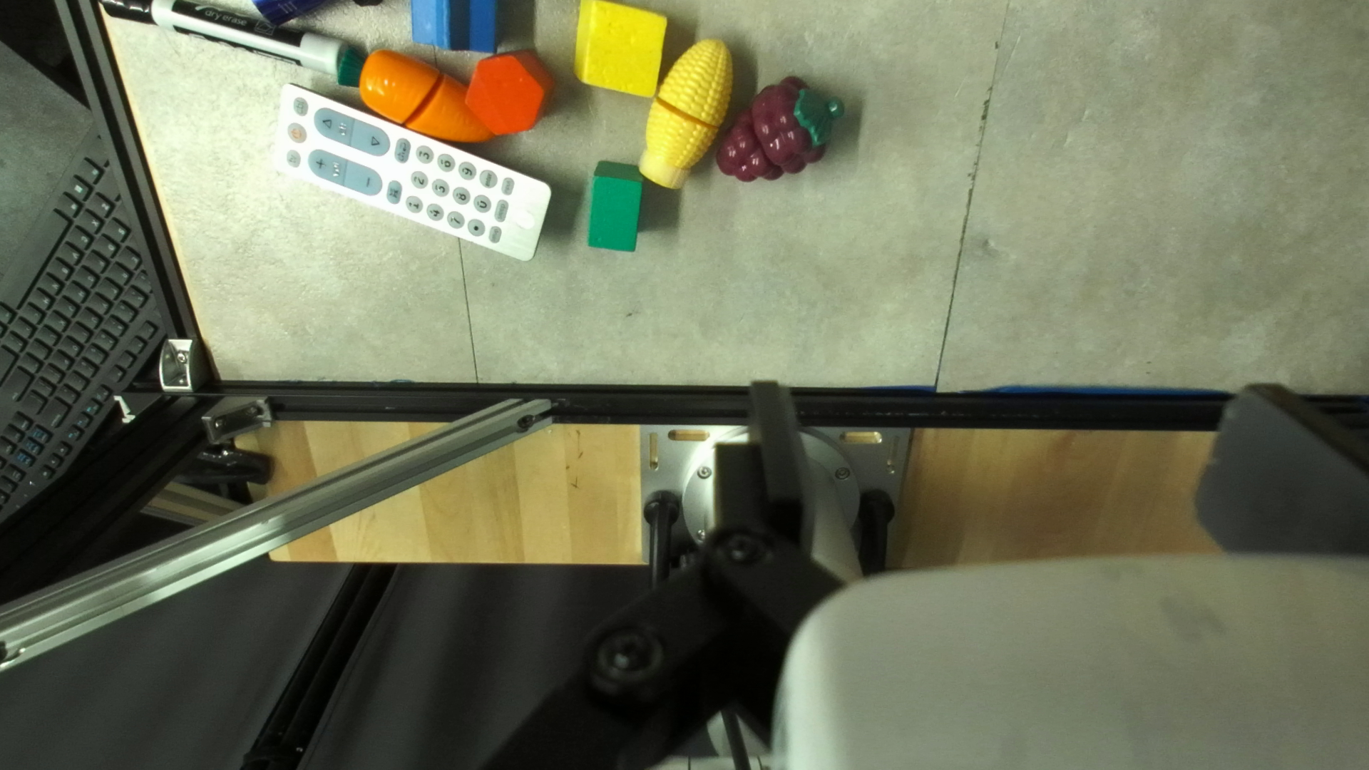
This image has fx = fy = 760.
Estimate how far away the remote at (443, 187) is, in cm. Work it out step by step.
Physical size ~ 14.9 cm
Endpoints: (278, 125), (542, 225)
Apparent size = sqrt((542 - 278)**2 + (225 - 125)**2) = 282 px
Distance = focal length * physical size / apparent size = 760 * 14.9 / 282 = 40.2 cm
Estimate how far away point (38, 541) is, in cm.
36.0
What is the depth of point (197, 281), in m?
0.475
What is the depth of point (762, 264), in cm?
47.1
